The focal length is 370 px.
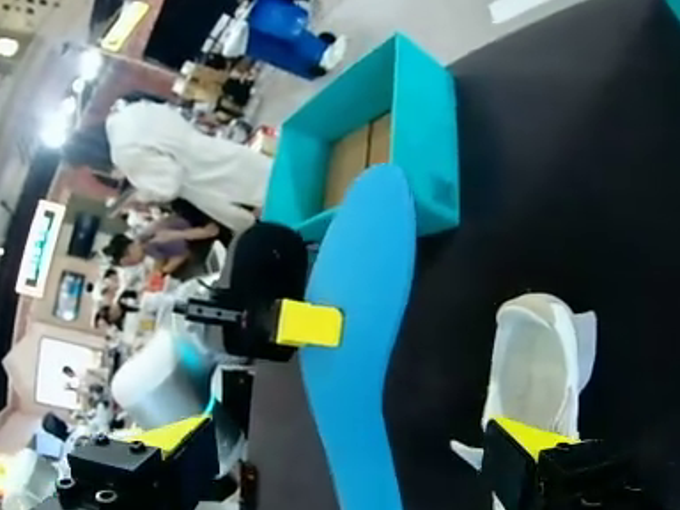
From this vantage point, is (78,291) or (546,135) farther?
(78,291)

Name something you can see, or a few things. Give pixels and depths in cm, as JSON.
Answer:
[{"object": "insole", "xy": [360, 356], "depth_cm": 18.6}]

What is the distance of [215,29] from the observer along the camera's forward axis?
526.5cm

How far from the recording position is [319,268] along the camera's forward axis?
0.24 meters

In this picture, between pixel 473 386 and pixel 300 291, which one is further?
pixel 473 386

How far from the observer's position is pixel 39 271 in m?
4.98

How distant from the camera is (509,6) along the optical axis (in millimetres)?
1518

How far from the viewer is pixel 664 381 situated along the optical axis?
0.784 ft

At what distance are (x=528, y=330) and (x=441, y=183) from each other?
0.26m

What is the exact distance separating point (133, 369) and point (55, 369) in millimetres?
6520

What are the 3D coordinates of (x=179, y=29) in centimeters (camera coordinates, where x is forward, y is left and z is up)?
(503.0, 268.8, 385.0)

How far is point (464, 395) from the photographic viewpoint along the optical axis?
42.6cm

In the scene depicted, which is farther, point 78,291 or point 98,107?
point 78,291

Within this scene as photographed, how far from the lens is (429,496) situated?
41.2 cm

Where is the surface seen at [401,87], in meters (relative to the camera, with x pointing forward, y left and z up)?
(0.484, -0.084, 0.237)

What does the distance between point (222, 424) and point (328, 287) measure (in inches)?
10.97

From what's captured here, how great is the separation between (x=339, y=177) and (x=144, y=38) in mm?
6288

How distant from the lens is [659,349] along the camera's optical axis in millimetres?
254
